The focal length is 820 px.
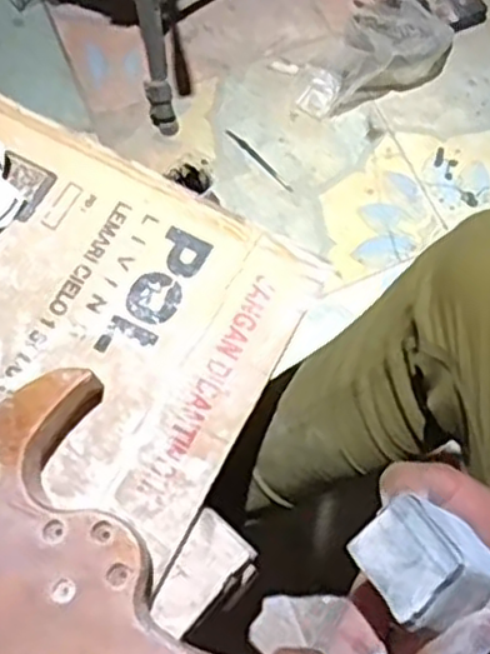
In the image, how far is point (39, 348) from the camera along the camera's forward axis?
654 mm

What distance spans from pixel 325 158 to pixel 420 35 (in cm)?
23.5

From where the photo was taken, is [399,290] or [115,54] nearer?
[399,290]

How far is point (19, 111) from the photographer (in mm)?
710

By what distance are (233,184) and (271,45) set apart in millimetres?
250

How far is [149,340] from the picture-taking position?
648 millimetres

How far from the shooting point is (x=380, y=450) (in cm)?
64.0

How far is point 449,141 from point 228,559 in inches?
30.57

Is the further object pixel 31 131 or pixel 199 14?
pixel 199 14

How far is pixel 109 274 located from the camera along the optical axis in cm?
66.8

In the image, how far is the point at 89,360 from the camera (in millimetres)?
650

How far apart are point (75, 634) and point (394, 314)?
0.29 meters

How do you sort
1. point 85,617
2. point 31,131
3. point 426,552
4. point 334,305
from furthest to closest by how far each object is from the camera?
point 334,305 > point 31,131 > point 85,617 > point 426,552

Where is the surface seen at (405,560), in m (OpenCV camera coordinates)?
(0.067, 0.095, 0.346)

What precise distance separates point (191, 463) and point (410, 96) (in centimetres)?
78.6

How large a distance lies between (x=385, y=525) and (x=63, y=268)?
15.48 inches

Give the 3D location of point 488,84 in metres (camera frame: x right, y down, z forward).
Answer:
(0.373, -0.373, 1.206)

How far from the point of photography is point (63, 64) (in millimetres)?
1252

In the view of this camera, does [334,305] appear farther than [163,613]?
Yes

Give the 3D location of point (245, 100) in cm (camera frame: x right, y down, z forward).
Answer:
(0.0, -33.7, 120.4)

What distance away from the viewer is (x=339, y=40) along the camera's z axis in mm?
1217

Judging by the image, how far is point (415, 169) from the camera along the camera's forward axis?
1170 mm

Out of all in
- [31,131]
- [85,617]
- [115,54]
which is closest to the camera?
[85,617]
